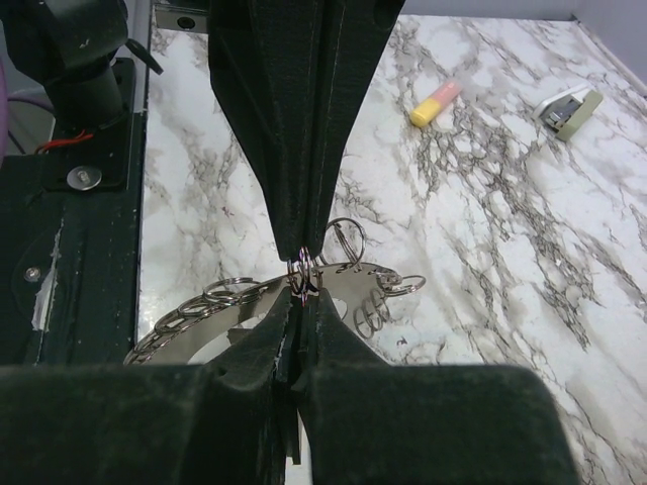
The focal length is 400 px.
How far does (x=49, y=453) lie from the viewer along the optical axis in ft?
0.096

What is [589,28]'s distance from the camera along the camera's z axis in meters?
0.705

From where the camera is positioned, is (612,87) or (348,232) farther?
(612,87)

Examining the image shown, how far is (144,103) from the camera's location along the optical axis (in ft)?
1.447

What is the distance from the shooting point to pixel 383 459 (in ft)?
0.094

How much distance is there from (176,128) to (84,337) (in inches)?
9.25

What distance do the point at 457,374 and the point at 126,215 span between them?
1.249 ft

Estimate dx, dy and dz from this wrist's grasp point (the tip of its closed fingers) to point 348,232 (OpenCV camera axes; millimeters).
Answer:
(27, -31, 233)

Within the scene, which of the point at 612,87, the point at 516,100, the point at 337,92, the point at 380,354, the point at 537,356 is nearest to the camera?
the point at 380,354

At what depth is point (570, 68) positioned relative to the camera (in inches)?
24.03

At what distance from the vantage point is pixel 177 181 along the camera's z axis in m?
0.387

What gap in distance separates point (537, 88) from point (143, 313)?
58.7 centimetres

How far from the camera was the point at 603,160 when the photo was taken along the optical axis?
0.498 meters

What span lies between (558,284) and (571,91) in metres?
0.299

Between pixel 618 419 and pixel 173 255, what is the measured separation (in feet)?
1.299

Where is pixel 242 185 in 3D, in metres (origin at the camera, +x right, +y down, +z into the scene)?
(-0.084, -0.060, 0.395)

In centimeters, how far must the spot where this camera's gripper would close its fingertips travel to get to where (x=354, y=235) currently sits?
23.6

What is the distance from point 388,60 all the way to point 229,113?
47.2 cm

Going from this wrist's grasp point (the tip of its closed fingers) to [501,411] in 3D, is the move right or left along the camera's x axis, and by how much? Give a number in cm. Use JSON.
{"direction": "right", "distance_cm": 1.9}

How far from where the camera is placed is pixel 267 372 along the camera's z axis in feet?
0.242

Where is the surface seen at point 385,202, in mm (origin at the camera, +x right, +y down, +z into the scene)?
(61, -44, 410)

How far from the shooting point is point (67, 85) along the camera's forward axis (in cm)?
34.8

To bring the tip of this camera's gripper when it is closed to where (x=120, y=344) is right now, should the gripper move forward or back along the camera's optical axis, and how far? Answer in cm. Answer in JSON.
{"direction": "forward", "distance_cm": 14.9}

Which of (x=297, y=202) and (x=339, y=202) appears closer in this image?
(x=297, y=202)

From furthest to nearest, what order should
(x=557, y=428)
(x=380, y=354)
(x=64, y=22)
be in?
(x=64, y=22)
(x=380, y=354)
(x=557, y=428)

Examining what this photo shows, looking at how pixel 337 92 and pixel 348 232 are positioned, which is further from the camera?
pixel 348 232

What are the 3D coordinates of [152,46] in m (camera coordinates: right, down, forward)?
(-0.220, -0.250, 0.493)
